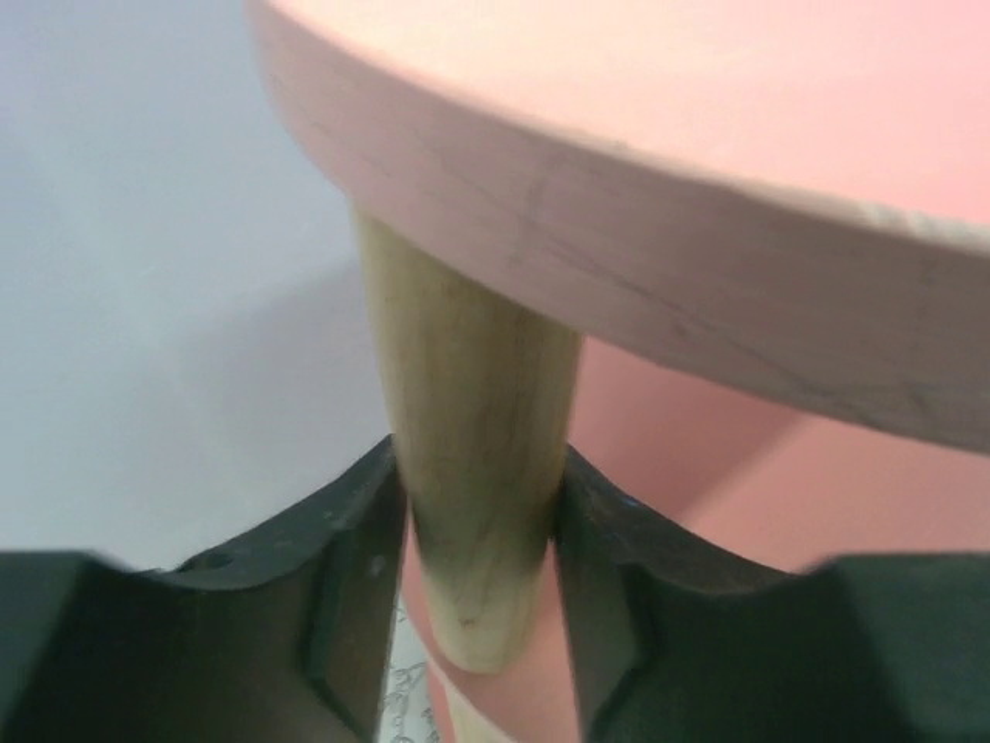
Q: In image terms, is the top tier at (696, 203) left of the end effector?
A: no
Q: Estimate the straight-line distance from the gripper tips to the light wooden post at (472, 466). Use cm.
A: 4.9 cm away.
